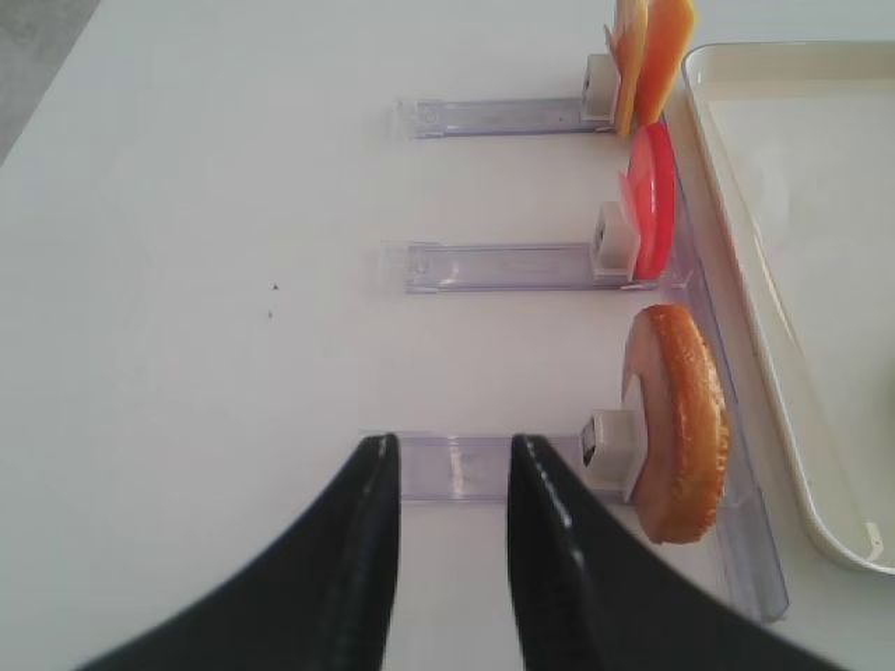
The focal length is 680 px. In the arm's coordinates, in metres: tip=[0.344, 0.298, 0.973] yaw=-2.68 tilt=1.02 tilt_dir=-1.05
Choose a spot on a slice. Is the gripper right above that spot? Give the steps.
Slice: pixel (678, 485)
Going straight down, the gripper lands at: (491, 666)
Offset right in the image ≈ 0.069 m
Offset up in the image ≈ 0.043 m
Image right, in the arm's axes = (cos(yaw), sin(yaw)) = (cos(-2.68), sin(-2.68)) = (-0.895, -0.445)
Image up, in the arm's axes = (-sin(yaw), cos(yaw)) = (0.445, -0.895)
Move = offset right × image right + offset up × image up = 0.069 × (-0.895, -0.445) + 0.043 × (0.445, -0.895) = (-0.043, -0.069) m
New position = tip + move = (0.344, 0.298) + (-0.043, -0.069) = (0.301, 0.229) m
Length of the move = √((-0.043)² + (-0.069)²) = 0.081 m
Lined up (within 0.02 m)? 0.081 ≥ 0.02, so no
